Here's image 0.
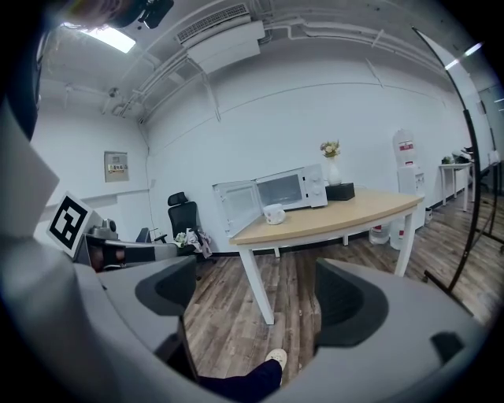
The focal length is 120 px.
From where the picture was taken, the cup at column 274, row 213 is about 0.57 m away.
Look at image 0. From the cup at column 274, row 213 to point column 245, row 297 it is 0.97 m.
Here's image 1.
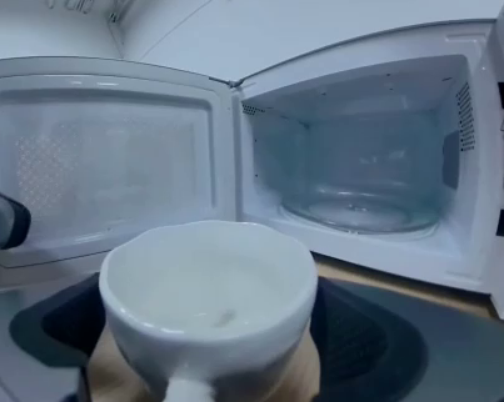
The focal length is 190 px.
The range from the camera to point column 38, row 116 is 0.10 m.
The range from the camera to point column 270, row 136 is 0.37 m.
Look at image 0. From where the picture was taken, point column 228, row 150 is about 1.56 m away.
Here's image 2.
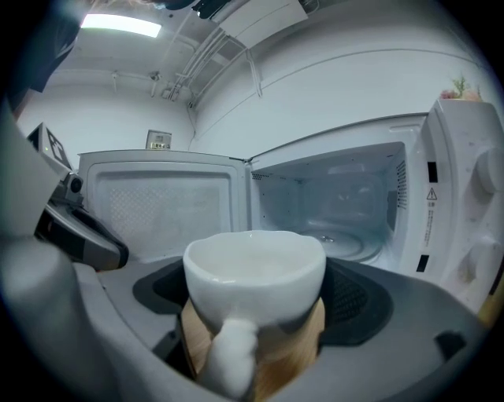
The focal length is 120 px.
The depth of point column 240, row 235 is 0.11 m.
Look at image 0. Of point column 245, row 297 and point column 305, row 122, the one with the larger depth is point column 305, row 122.
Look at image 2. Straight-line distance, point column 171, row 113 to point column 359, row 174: 3.15 m.
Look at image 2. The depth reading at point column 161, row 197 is 0.18 m.
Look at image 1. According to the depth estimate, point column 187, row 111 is 0.23 m from the camera.
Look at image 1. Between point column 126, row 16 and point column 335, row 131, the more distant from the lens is point column 126, row 16.
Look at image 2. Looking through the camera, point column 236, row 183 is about 0.27 m away.
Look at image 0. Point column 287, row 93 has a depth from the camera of 1.27 m.
